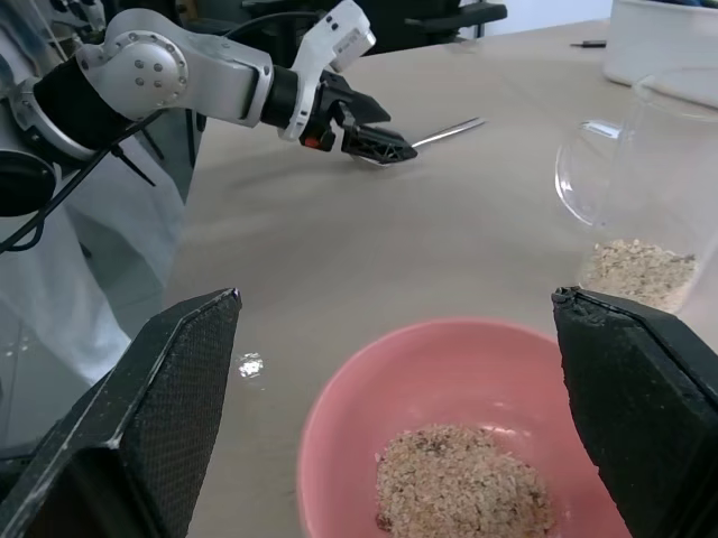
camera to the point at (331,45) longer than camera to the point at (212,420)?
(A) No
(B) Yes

(B) Yes

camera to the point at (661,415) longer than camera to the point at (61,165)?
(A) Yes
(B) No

(B) No

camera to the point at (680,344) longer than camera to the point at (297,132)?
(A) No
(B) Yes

(A) No

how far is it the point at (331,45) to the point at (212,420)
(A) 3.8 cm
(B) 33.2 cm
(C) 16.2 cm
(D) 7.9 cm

(B) 33.2 cm

